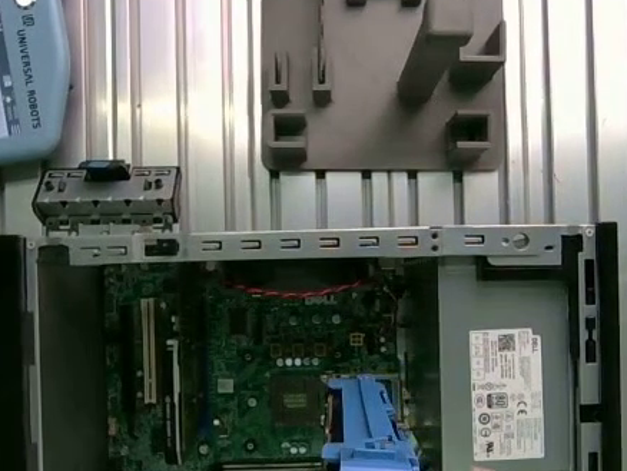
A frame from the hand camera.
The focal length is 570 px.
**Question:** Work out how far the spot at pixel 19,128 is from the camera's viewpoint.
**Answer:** Approx. 46.9 centimetres

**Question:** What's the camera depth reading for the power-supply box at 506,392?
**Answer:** Approx. 32.3 centimetres

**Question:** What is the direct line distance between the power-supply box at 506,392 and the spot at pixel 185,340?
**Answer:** Approx. 22.4 centimetres

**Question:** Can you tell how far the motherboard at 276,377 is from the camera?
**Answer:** Approx. 46.4 centimetres

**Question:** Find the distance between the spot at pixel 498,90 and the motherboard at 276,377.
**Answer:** Approx. 30.9 centimetres

